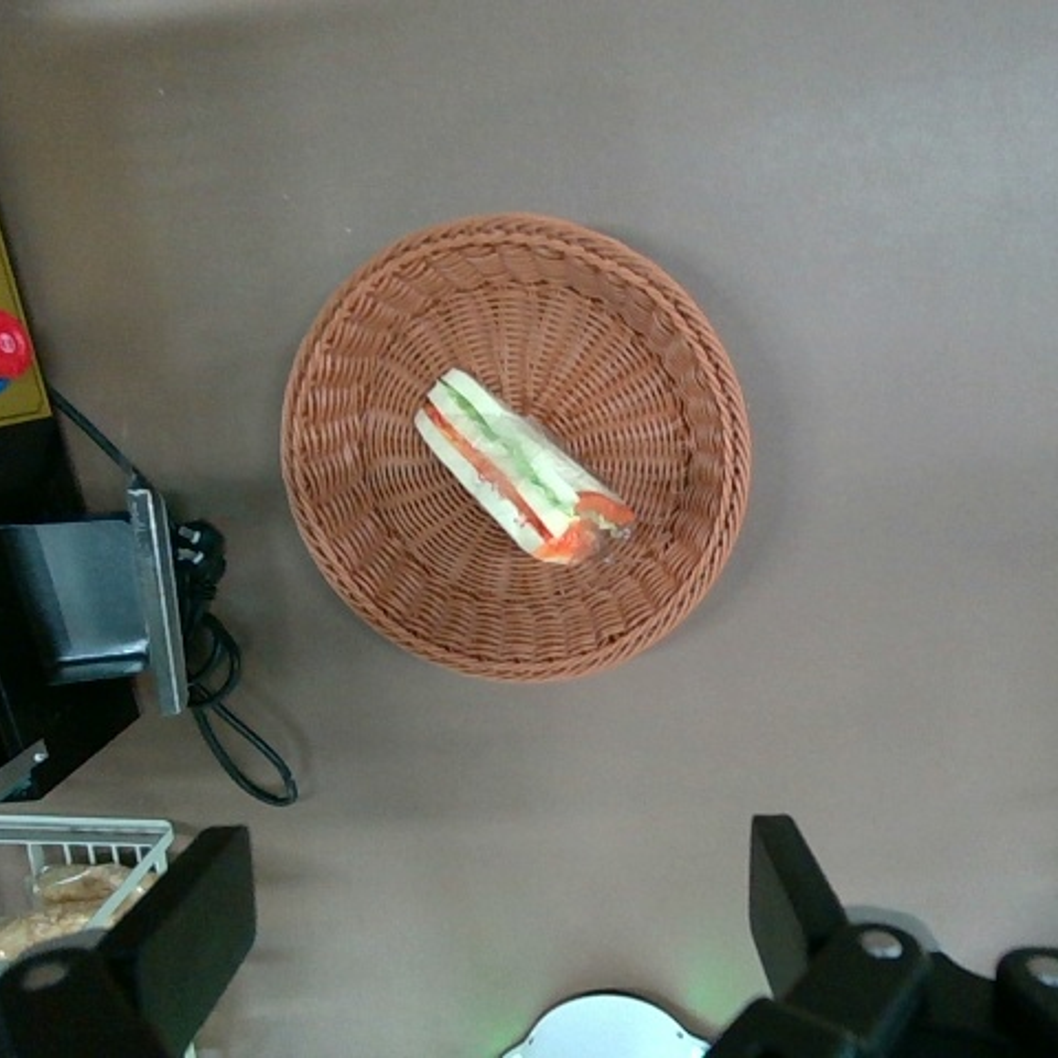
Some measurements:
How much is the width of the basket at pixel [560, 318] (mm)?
291 mm
